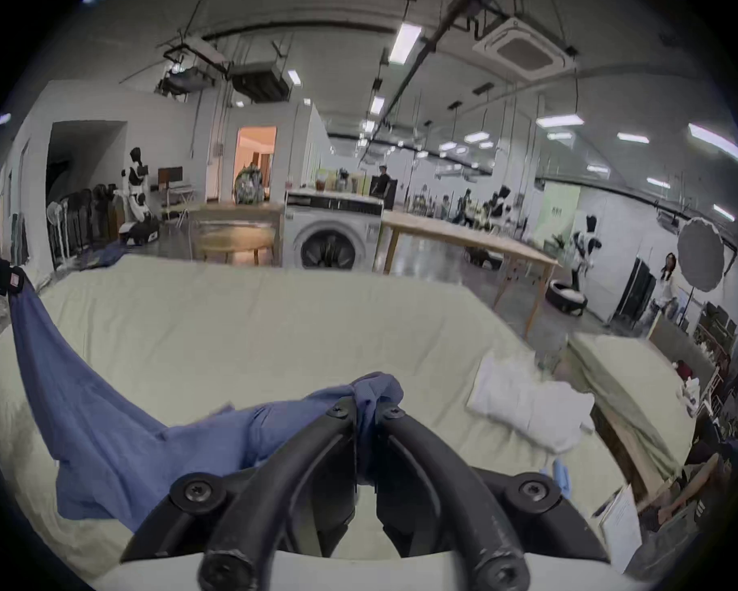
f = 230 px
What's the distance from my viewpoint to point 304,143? Point 304,143 sits about 5.04 m away.
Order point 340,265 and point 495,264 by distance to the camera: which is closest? Point 340,265 is nearer.
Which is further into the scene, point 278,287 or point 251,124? Point 251,124 is the farther one.
